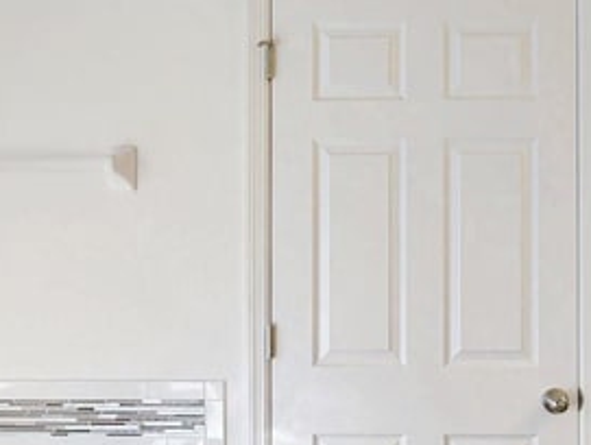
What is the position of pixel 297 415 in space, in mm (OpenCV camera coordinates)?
(11, 515, 1764)

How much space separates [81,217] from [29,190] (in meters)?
0.16

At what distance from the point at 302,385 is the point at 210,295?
13.5 inches

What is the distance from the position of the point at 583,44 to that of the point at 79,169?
53.9 inches

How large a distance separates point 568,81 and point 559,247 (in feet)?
1.42

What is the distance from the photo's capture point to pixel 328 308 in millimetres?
1786

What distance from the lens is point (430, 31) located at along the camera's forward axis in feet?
5.91

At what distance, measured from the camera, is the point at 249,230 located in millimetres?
1832

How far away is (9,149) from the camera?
6.51 feet

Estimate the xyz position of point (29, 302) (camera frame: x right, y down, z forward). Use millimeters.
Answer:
(-700, 225, 1939)

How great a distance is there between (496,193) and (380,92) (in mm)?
404

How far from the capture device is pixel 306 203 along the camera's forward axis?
181 centimetres

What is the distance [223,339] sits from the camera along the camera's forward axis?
6.01 feet

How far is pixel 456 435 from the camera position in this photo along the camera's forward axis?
5.50 feet

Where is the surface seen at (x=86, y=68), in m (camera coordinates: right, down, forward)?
(-0.54, -0.40, 1.97)

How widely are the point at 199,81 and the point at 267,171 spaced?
0.30 m

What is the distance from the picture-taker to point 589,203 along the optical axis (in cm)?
167

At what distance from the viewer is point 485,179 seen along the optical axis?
174 centimetres
